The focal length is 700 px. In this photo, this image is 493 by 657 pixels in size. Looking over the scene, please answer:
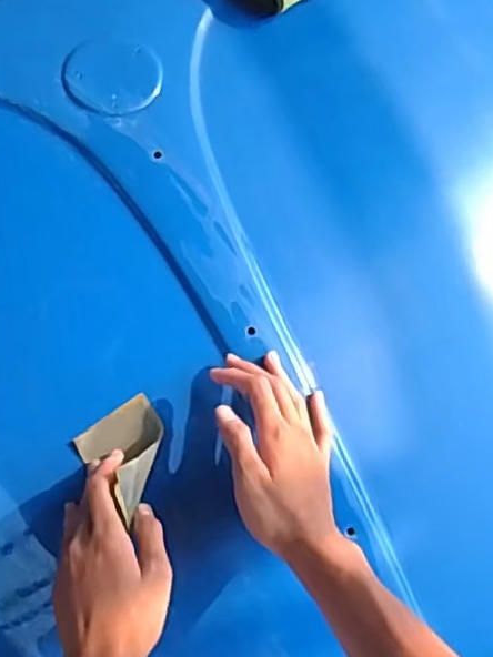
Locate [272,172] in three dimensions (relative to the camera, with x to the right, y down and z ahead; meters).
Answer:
(0.023, -0.145, 0.655)

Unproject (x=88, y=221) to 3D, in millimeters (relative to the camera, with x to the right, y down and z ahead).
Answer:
(-138, -94, 603)

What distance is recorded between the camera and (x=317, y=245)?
25.23 inches

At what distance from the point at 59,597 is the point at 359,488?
0.259m

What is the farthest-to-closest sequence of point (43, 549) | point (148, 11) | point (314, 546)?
point (148, 11), point (43, 549), point (314, 546)

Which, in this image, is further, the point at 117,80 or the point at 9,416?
the point at 117,80

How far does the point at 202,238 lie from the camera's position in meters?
0.617

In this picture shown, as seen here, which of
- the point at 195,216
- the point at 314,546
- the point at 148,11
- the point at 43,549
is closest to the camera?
the point at 314,546

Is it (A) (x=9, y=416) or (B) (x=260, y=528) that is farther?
(A) (x=9, y=416)

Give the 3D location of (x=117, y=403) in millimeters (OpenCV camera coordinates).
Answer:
(-108, 62, 578)

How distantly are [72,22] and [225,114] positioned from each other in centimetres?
17.8

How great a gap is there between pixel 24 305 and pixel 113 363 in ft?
0.297

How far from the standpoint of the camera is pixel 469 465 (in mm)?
650

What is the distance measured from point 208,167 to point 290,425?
255 millimetres

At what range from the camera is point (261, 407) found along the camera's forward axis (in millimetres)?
531

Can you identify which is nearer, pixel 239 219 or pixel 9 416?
pixel 9 416

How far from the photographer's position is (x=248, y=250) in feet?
2.058

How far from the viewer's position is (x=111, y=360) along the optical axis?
583mm

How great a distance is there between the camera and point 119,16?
26.75 inches

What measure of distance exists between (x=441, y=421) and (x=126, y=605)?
32.7 cm

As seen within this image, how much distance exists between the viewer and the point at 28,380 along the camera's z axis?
0.574 m

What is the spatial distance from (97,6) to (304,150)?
25.1cm

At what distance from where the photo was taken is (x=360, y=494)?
602mm
